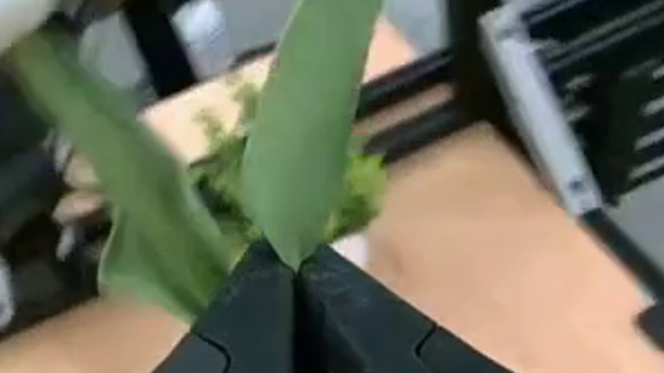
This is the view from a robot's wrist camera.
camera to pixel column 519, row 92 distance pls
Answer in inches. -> 20.8 in or so.
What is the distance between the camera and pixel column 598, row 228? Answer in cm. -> That's 52.8 cm.
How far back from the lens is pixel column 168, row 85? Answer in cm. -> I'd say 112.8 cm.
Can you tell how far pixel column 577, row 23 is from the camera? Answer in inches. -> 25.8 in, roughly.
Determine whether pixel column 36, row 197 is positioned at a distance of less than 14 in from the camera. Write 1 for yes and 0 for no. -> 0
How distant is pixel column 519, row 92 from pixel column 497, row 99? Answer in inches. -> ~2.0 in
